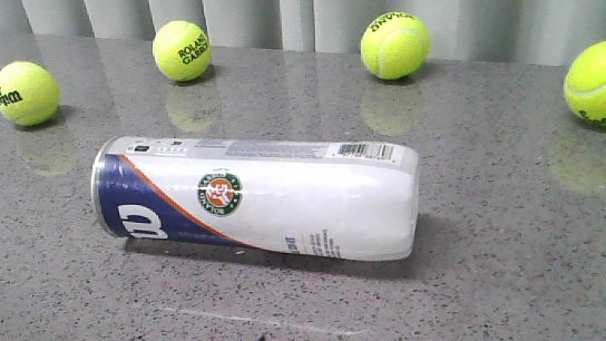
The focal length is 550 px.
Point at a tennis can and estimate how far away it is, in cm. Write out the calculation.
Location: (262, 200)
Edges: (91, 196), (416, 202)
Size in the image = sqrt((416 - 91)^2 + (202 - 196)^2) = 325 px
Actual size: about 21.2 cm
Depth = focal length * actual size / size in the image = 550 * 21.2 / 325 = 35.9 cm
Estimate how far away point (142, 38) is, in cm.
84.7
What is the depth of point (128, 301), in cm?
35.7
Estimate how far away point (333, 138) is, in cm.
50.3
